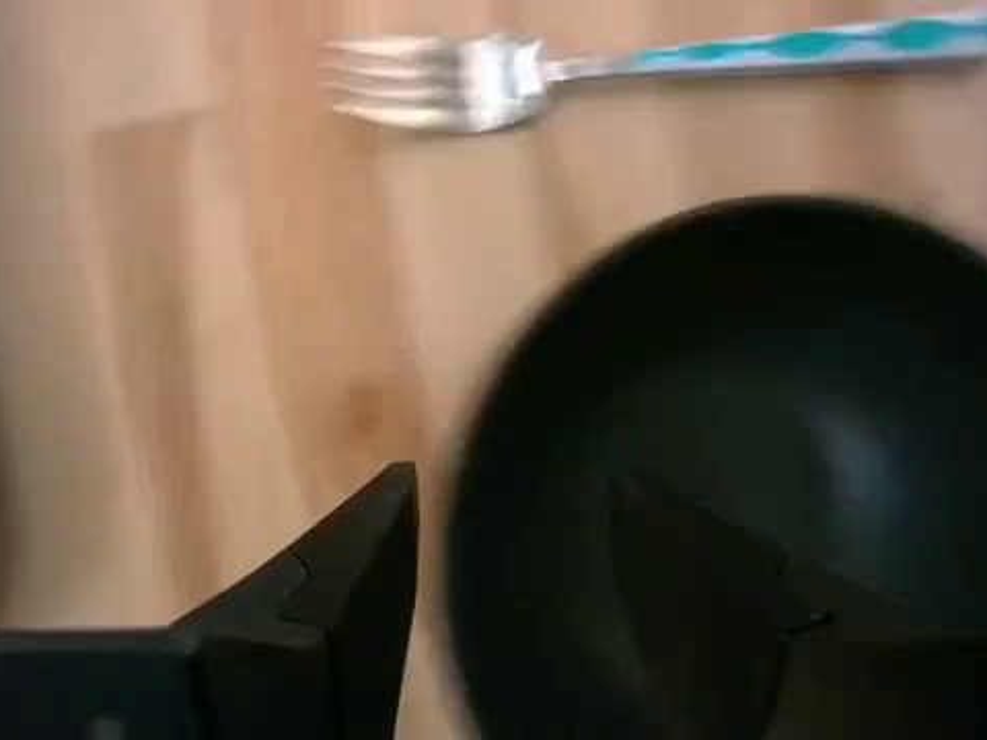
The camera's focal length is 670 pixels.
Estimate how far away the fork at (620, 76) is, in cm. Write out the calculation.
True span ≈ 20.3 cm
Endpoints: (335, 88), (980, 61)
Span in pixels = √((980 - 335)² + (88 - 61)²) = 646 px
Distance from the camera = focal length · true span / span in pixels = 670 · 20.3 / 646 = 21.1 cm
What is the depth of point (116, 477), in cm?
19.6
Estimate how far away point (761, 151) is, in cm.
20.5
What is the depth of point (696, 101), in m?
0.204
